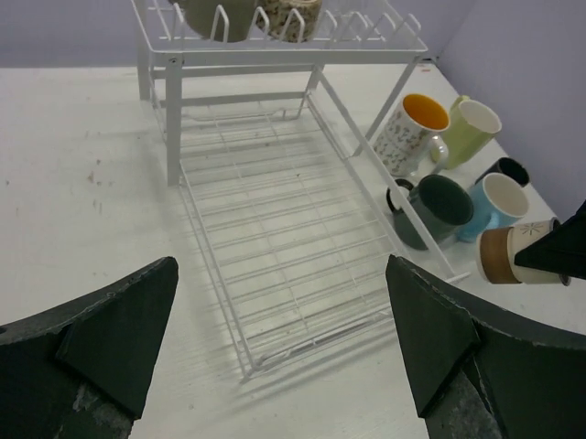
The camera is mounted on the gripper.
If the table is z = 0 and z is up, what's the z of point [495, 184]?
9.4 cm.
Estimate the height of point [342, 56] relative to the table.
23.9 cm.
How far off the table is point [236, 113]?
0.0 cm.
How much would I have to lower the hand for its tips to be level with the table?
29.8 cm.
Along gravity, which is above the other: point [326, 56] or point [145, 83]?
Point [326, 56].
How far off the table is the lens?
43.4 cm.
